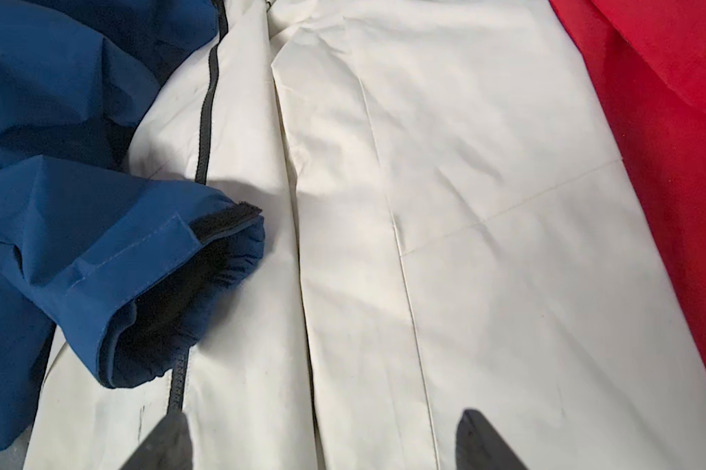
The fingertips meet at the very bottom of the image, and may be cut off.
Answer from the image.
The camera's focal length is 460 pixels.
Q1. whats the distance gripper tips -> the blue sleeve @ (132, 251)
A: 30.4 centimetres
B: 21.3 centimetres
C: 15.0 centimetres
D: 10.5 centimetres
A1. C

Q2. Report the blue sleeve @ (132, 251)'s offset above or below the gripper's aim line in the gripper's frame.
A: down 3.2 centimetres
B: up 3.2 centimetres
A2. A

